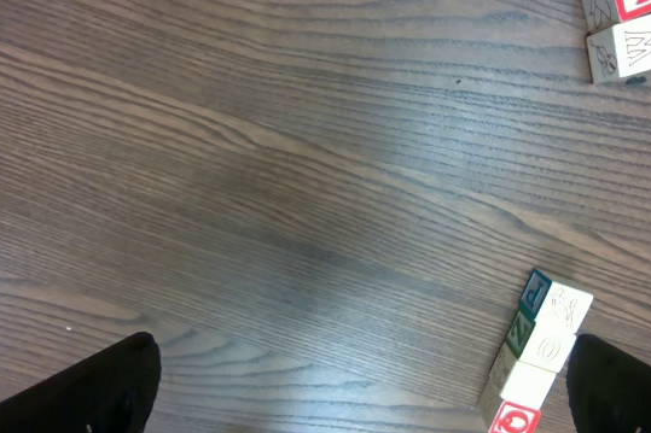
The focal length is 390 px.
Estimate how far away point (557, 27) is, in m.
0.253
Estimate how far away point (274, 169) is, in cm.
27.3
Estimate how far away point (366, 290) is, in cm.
29.0
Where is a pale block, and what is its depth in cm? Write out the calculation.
Location: (628, 47)
Edges: (620, 23), (636, 74)
Apparent span = √((636 − 620)² + (74 − 23)²) = 53 px
Actual span ≈ 3.1 cm
Distance from the camera = focal length × actual span / apparent span = 390 × 3.1 / 53 = 22.8 cm
